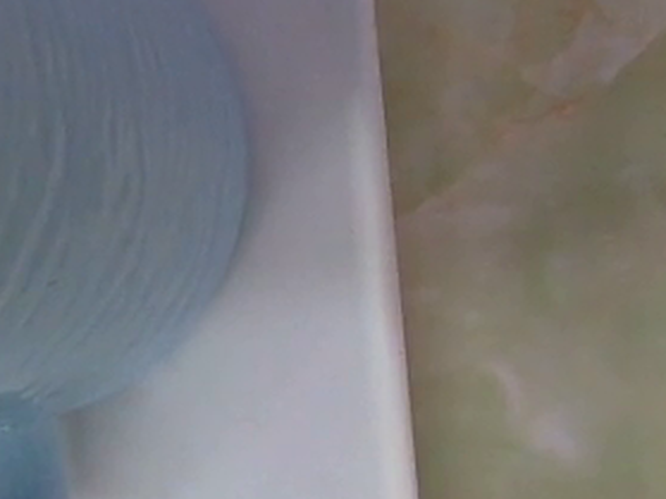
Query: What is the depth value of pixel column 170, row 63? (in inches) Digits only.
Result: 6.3
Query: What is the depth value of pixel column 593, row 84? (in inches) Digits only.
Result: 7.1
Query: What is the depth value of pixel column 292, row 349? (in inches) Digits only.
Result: 7.4
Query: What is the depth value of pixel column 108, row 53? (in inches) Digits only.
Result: 5.5
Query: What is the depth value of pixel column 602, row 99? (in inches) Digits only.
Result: 7.1
